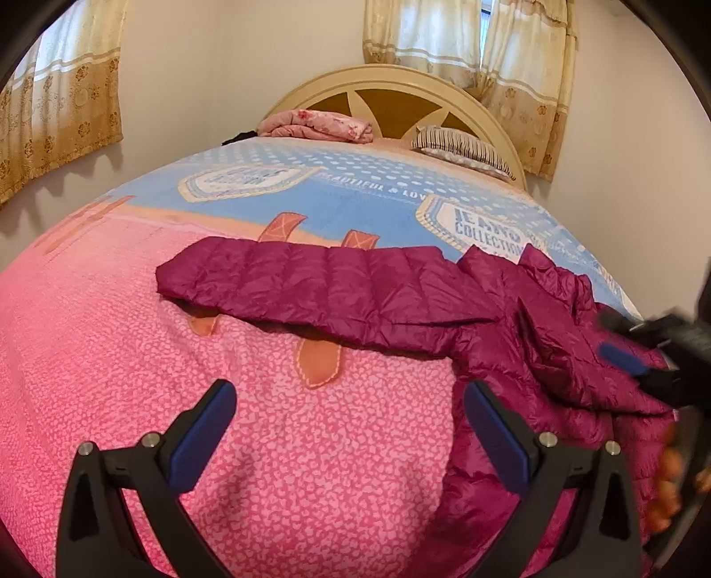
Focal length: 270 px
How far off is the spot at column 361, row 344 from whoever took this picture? 9.1 inches
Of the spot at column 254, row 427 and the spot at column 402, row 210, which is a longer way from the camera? the spot at column 402, row 210
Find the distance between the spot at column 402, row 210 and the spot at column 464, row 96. 57.1 inches
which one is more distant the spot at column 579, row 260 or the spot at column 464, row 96 the spot at column 464, row 96
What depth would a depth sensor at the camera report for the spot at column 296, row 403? 7.2 inches
